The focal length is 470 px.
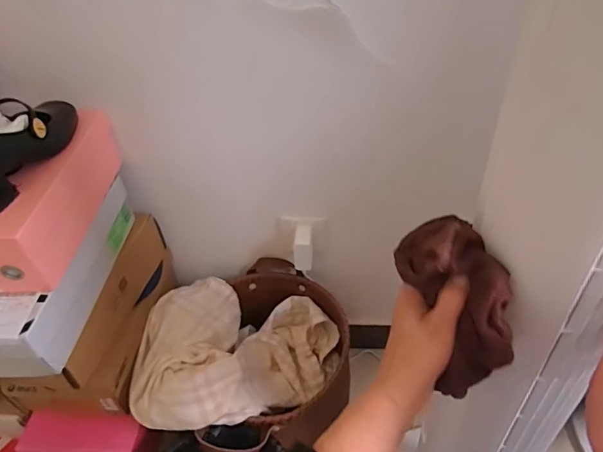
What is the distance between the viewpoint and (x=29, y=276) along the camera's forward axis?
56.9 cm

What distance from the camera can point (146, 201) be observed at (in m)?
0.87

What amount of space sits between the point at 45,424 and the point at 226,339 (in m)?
0.34

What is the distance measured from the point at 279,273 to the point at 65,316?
0.42 metres

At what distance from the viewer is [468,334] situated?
1.148 feet

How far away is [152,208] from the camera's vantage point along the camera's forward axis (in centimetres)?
88.8

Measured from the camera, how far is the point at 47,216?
0.58 metres

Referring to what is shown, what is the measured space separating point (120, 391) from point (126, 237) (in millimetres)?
251

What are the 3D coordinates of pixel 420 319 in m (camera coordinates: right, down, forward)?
(0.096, 0.075, 0.374)

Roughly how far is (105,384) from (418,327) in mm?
563

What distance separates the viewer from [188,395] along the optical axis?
69.0 cm

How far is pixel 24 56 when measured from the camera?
674mm

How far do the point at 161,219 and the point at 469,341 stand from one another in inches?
27.29

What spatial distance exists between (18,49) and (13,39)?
13 mm

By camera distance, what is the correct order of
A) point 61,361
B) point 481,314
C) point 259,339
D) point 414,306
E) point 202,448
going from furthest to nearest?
1. point 259,339
2. point 202,448
3. point 61,361
4. point 414,306
5. point 481,314

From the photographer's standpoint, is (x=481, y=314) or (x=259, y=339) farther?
(x=259, y=339)

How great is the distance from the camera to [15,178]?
0.59 meters

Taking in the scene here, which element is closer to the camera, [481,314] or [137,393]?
[481,314]

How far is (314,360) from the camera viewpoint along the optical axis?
90.5 centimetres

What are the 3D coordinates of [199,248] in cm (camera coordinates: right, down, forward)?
(-20.8, 4.7, 95.1)

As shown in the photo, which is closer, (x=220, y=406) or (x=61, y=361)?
(x=61, y=361)

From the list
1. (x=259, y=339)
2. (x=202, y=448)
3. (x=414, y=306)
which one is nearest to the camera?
(x=414, y=306)

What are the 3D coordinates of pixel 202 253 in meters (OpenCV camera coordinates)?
(-0.203, 0.056, 0.957)
